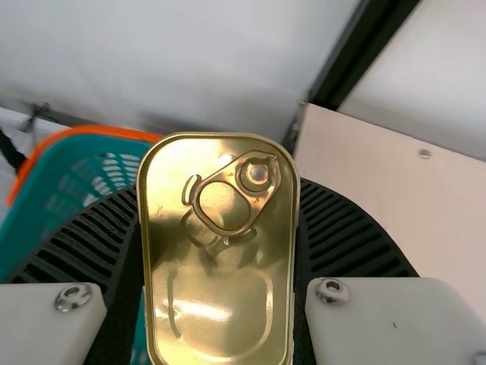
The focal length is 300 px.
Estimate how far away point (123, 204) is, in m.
0.108
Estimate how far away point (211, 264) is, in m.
0.106
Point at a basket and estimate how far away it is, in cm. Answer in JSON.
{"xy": [83, 163], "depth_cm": 41.9}
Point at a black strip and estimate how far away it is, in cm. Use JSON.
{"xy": [375, 20], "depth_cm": 28.3}
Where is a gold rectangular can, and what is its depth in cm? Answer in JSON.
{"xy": [218, 193], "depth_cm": 10.4}
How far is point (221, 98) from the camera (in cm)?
52.1
